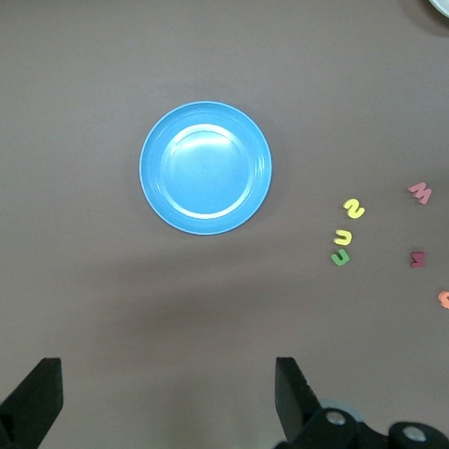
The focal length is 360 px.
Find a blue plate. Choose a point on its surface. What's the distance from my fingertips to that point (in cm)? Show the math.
Where the fingertips would meet: pixel (169, 365), depth ≈ 16.4 cm
Blue plate: pixel (205, 158), depth ≈ 55.6 cm
Ahead = object depth - fingertip depth = 55.6 - 16.4 = 39.2 cm
Right of the fingertips ≈ 3.0 cm
Down from the fingertips ≈ -17.0 cm
Total distance = √(ahead² + right² + down²) = √(39.2² + 3.0² + (-17.0)²) = 42.8 cm
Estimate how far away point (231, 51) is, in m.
0.538
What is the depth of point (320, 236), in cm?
58.4
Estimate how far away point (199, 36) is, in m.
0.535
